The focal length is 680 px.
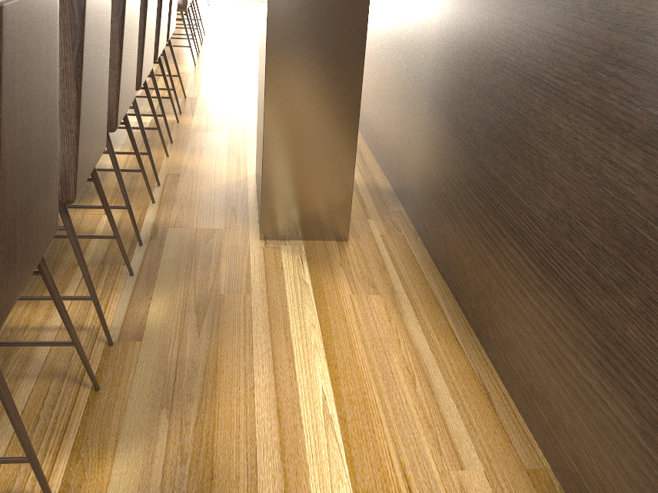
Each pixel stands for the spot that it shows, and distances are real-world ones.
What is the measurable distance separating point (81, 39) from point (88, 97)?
16 cm

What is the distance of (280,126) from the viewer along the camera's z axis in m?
2.22

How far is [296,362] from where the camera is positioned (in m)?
1.75

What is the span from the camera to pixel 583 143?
4.39 ft

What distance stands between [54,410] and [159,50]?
2095 millimetres

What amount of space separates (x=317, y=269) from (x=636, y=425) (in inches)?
47.9

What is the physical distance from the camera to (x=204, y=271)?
2.15 metres

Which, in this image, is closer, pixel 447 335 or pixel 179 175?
pixel 447 335

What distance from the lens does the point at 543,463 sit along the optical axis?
4.87 feet

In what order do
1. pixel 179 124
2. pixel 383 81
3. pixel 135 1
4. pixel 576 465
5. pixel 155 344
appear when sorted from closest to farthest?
pixel 576 465 < pixel 155 344 < pixel 135 1 < pixel 383 81 < pixel 179 124

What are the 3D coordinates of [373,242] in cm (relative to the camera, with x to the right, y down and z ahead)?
(16, -2, 244)

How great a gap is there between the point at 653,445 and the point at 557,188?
552 millimetres

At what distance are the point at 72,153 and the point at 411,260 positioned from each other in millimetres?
1206

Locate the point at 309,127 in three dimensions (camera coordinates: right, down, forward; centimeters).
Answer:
(-6, -39, 223)

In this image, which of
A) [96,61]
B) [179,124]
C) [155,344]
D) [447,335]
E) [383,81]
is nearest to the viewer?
[96,61]

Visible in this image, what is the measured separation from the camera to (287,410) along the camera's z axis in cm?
158

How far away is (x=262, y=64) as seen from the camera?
2364 mm

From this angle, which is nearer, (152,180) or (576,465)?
(576,465)

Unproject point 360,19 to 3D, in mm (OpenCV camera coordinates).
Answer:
(99, -707, 2101)

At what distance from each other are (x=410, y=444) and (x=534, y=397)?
0.30m

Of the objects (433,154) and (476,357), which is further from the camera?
(433,154)

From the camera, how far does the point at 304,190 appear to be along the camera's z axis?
2329mm

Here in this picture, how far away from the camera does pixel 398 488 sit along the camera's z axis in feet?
4.55
